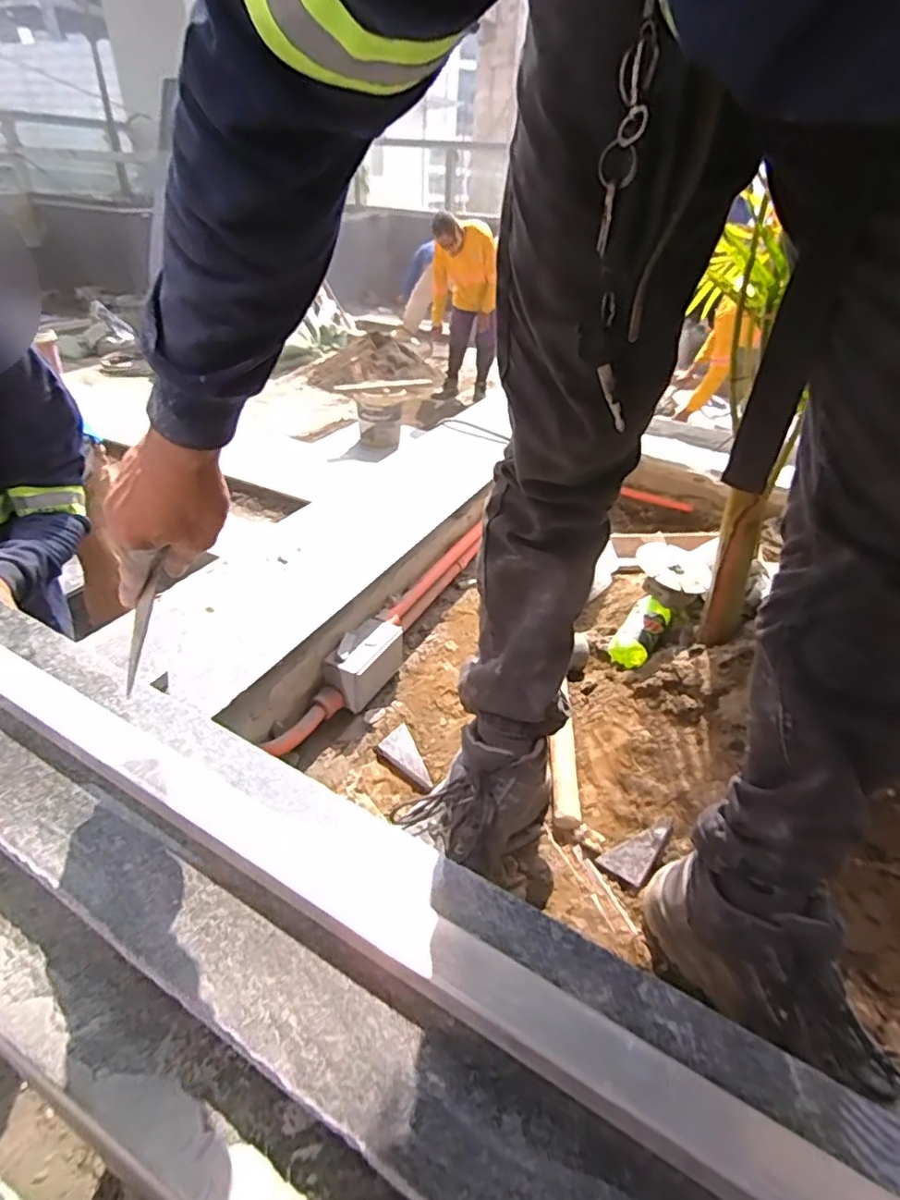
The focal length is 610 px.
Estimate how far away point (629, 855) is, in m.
0.684
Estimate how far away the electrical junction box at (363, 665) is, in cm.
86.2
